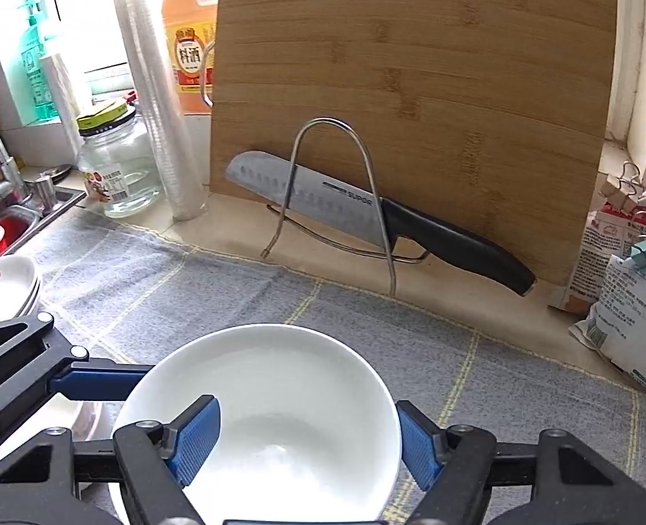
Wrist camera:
Could you estimate how far the bamboo cutting board at column 411, row 89 is from the camera?
1: 0.149 meters 2: 0.300 meters 3: 1.216 meters 4: 0.604 meters
2

Could you estimate how far the white bowl at column 274, row 419 is from the camera?
1: 0.232 meters 2: 0.347 meters 3: 0.518 meters 4: 0.156 meters
4

Could you estimate how far the knife at column 348, row 208 is from the camera?
1: 0.190 meters 2: 0.639 meters 3: 0.349 meters
3

Could you estimate how far the grey mat at column 320, row 317 is from the camera?
1: 0.692 meters 2: 0.177 meters 3: 0.350 meters
3

Could you estimate how far the spot at pixel column 552, row 25 is from the camera?
1: 0.658 meters 2: 0.231 meters 3: 0.464 meters 4: 0.327 meters
2

Could you estimate how far the spot at pixel column 41, row 215 is from the camera?
1: 0.609 meters 2: 1.274 meters 3: 5.576 meters 4: 2.665 meters
1

